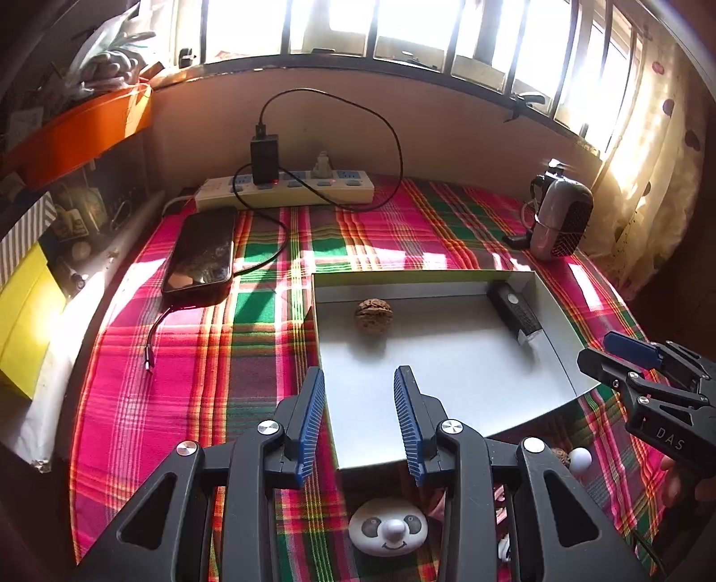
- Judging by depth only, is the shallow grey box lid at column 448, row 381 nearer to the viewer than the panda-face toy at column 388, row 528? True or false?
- false
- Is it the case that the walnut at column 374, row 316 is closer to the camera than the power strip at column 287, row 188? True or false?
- true
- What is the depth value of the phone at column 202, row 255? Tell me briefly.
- I'd say 9.9 in.
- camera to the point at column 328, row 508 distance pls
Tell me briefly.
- The depth is 5.2 in.
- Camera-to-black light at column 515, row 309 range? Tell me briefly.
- It's 9.3 in away.
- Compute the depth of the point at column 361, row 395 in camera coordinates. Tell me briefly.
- The point at column 361, row 395 sits about 7.4 in away.
